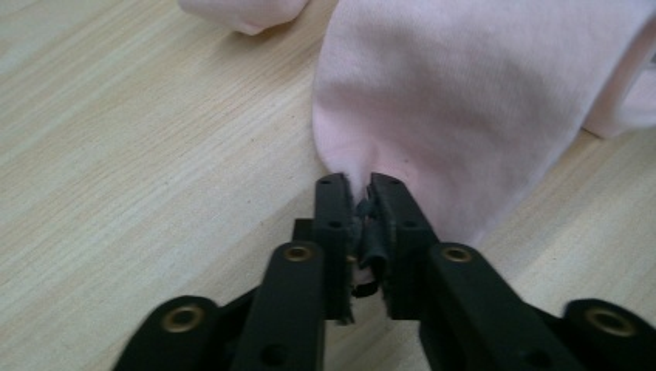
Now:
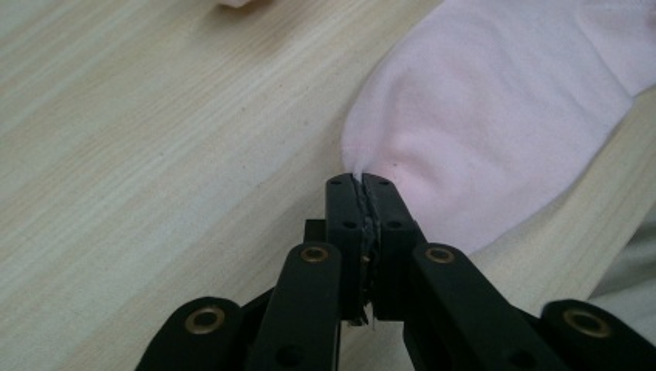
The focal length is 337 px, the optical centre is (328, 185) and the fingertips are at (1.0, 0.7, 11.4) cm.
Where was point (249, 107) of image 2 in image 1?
[259, 138]
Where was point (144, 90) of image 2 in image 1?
[155, 116]
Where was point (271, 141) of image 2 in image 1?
[278, 175]
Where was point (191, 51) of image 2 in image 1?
[205, 77]
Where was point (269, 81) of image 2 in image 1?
[281, 111]
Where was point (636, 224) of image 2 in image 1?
out of view
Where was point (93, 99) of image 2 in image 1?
[105, 123]
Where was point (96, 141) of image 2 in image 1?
[104, 166]
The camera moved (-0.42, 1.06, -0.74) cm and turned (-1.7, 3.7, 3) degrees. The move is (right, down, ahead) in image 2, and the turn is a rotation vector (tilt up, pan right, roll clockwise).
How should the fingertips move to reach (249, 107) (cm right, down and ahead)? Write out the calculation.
Same point in image 1: (259, 138)
Lens distortion: small
Without the rotation = (259, 138) rotated by (1.7, -3.7, -3) degrees = (233, 131)
Shift in y = 131 - 107 = 24 px
Pixels from centre = 131 - 185 = -54 px
Depth = (focal length * move down - pixels from centre * move ahead) / shift = (337 * 1.06 - (-54) * (-0.74)) / 24 = (357.22 - 39.96) / 24 = 317.26 / 24 = 13.2 cm
Right of the camera = (x - centre x) * depth / focal length = (249 - 328) * 13.2 / 337 = -3.1 cm
Down from the camera = (y - centre y) * depth / focal length = (107 - 185) * 13.2 / 337 = -3.1 cm
Offset = (right, down, depth) - fingertips = (-3.1, -3.1, 13.2) - (1.0, 0.7, 11.4) = (-4.1, -3.8, 1.8) cm
Between the fingers? no
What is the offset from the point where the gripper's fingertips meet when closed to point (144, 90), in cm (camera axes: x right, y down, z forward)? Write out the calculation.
Same point in image 1: (155, 116)
Lens distortion: small
Without the rotation = (155, 116) rotated by (1.7, -3.7, -3) degrees = (121, 113)
Shift in x = 121 - 144 = -23 px
Pixels from centre = 121 - 328 = -207 px
Depth = (focal length * move right - pixels from centre * move ahead) / shift = (337 * (-0.42) - (-207) * (-0.74)) / (-23) = (-141.54 - 153.18) / (-23) = -294.72 / (-23) = 12.8 cm
Right of the camera = (x - centre x) * depth / focal length = (144 - 328) * 12.8 / 337 = -7.0 cm
Down from the camera = (y - centre y) * depth / focal length = (90 - 185) * 12.8 / 337 = -3.6 cm
Offset = (right, down, depth) - fingertips = (-7.0, -3.6, 12.8) - (1.0, 0.7, 11.4) = (-8.0, -4.3, 1.4) cm
Between the fingers? no
